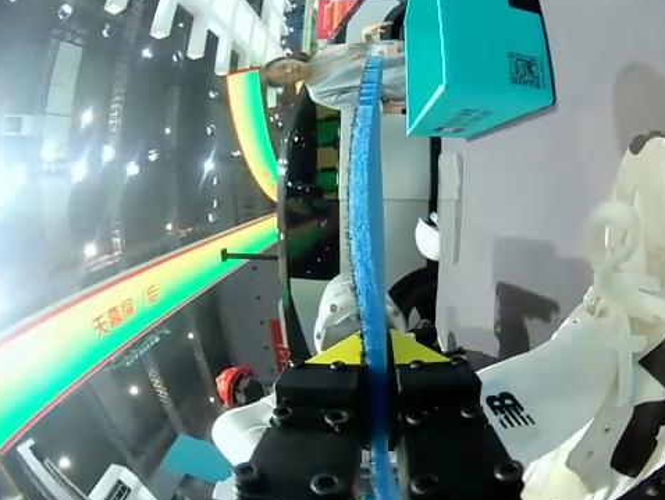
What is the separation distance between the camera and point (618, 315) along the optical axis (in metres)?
0.089

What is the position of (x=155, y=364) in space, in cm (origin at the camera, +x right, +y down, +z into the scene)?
(-348.3, 222.0, 464.2)

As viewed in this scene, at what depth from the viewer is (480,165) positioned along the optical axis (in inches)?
20.05

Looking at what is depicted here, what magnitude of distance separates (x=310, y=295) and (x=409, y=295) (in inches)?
37.40

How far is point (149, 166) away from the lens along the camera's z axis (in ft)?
14.848

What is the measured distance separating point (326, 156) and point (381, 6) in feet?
5.384

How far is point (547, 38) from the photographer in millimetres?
209

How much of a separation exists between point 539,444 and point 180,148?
6335 mm

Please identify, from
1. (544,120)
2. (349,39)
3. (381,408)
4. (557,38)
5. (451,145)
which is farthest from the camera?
(349,39)

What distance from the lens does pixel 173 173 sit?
511.7 cm

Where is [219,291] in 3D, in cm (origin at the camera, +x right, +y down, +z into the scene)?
(-266.0, 99.1, 650.2)

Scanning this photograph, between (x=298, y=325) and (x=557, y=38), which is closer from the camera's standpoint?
(x=557, y=38)

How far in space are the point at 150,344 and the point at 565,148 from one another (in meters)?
6.083

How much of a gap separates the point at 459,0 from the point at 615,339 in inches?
13.74

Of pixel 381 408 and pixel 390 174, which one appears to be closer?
pixel 381 408

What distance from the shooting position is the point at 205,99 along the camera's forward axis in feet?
17.776

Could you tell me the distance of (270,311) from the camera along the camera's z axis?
252.25 inches

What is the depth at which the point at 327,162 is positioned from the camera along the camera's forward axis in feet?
8.784

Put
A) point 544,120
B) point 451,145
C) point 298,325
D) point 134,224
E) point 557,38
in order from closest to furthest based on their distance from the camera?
point 557,38 → point 544,120 → point 451,145 → point 298,325 → point 134,224

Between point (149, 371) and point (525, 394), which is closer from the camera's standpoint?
point (525, 394)

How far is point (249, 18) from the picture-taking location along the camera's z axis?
531.6 centimetres

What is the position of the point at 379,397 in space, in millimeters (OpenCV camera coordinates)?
(14, 48, 87)

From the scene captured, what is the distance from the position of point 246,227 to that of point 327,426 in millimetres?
6683
